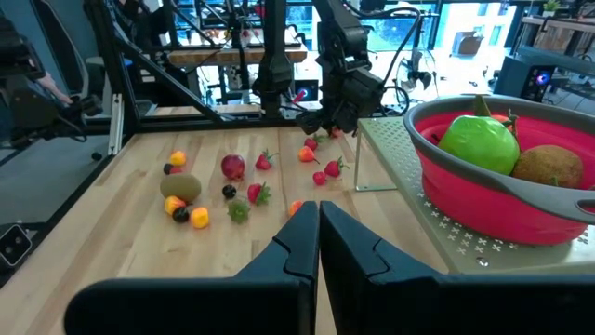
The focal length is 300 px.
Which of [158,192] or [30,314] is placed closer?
[30,314]

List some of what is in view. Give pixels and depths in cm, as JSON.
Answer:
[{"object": "kiwi", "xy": [548, 167], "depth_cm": 26.7}]

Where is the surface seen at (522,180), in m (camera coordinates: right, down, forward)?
(0.151, 0.009, 0.200)

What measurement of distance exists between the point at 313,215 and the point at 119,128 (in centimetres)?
75.4

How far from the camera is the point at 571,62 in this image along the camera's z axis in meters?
2.824

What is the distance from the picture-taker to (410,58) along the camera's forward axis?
338.3cm

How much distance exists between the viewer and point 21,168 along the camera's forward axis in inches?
25.38

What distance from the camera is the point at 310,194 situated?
21.69 inches

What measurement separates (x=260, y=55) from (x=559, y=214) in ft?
5.384

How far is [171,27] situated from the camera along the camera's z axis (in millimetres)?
1841

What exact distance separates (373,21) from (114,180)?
3.620 m

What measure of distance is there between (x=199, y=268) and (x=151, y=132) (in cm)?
50.5

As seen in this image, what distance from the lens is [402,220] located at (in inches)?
19.29

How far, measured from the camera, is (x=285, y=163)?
0.646 m

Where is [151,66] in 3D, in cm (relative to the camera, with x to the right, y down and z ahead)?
(-34.1, -23.6, 70.7)

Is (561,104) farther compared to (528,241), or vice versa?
(561,104)

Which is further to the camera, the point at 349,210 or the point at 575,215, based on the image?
the point at 349,210

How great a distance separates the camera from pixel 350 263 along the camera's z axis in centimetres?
6.7
